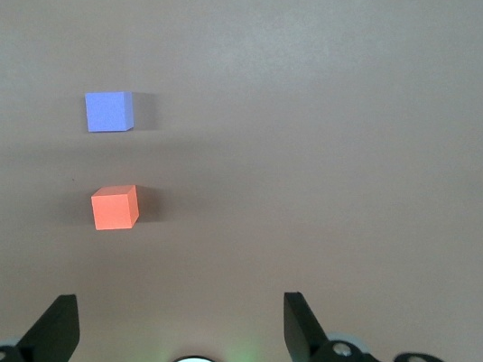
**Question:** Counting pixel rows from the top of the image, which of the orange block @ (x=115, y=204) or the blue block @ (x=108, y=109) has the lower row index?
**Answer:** the blue block

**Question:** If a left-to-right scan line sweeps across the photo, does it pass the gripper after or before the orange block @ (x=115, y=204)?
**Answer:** after

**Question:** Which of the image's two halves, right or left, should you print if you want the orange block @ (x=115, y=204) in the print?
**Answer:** left

